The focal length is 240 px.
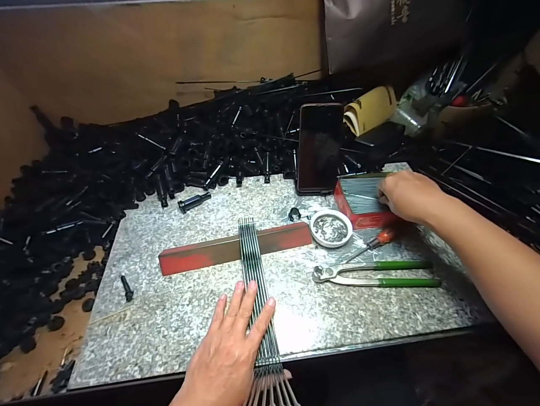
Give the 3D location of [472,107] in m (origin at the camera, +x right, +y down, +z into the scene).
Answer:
(0.474, -0.223, 0.560)

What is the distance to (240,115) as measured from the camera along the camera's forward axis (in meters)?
0.574

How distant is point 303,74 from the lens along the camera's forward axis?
0.629 m

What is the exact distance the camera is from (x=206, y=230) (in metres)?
0.460

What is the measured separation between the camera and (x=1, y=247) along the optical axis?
411 mm

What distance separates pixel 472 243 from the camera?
297 millimetres

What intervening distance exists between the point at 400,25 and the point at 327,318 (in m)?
0.572

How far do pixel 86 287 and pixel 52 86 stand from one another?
52.7 cm

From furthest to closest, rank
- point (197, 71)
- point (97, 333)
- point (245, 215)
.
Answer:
point (197, 71) → point (245, 215) → point (97, 333)

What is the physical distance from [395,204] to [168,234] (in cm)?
40.1

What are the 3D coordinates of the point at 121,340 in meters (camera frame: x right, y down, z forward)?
(-0.212, 0.196, 0.342)

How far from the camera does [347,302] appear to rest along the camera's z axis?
37.3 centimetres

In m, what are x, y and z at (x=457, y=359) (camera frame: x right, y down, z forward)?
(0.529, 0.439, 0.675)

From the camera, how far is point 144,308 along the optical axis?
36.9cm

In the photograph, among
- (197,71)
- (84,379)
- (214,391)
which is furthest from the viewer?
(197,71)

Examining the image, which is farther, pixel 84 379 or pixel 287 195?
pixel 287 195

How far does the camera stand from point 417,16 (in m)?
0.584

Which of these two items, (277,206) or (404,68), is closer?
(277,206)

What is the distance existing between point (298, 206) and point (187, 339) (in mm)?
299

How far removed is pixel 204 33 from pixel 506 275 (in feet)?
2.219

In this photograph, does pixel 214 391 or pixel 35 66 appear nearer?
pixel 214 391

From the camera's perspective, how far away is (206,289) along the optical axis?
38.7 cm

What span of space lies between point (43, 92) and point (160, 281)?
0.598m
